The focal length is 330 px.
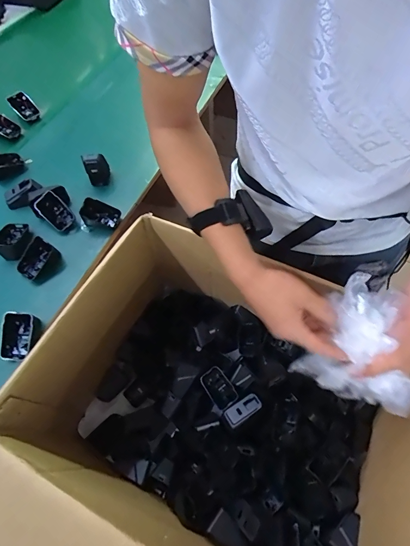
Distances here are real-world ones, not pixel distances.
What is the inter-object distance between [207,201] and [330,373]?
26.0 centimetres

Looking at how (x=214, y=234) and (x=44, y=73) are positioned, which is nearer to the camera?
(x=214, y=234)

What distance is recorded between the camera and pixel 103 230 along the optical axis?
613 mm

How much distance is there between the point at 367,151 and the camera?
31.4cm

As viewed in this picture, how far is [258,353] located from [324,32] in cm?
52.9

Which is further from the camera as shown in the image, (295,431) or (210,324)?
(210,324)

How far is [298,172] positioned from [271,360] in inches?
14.89

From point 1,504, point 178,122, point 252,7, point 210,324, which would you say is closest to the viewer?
point 252,7

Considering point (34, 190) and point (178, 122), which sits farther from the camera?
point (34, 190)

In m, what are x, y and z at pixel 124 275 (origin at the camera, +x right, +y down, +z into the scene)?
(-0.141, 0.002, 0.584)

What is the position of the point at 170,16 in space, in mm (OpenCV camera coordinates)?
(-28, -206, 252)

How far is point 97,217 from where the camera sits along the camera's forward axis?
0.629 meters

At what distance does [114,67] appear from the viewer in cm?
82.4

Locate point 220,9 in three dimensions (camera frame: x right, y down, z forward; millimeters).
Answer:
(11, -190, 225)

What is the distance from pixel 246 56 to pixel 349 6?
8.1cm

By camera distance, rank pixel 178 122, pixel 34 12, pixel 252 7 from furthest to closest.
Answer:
pixel 34 12 > pixel 178 122 > pixel 252 7

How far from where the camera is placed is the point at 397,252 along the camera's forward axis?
1.718 feet

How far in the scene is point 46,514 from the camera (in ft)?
1.367

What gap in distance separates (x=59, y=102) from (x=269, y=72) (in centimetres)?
100.6

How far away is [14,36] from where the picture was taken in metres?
0.987

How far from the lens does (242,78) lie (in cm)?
27.6

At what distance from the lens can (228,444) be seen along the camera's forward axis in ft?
1.874

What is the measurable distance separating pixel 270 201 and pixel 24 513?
0.517 meters
